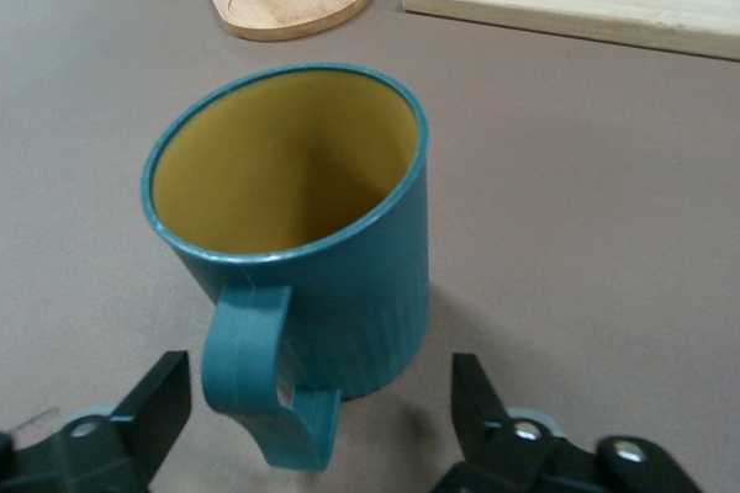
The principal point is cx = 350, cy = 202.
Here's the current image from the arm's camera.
**Question:** With x right, y down, z forward as the camera axes, give the position of the handle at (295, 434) relative to the gripper's fingertips in centimetres.
**Answer:** -0.4, -0.1, -3.9

**Question:** Assuming camera axes x right, y down, z forward, what's the position vector of the teal cup with respect to the gripper fingertips, in centimetres?
**Answer:** -1.5, -6.9, 2.5

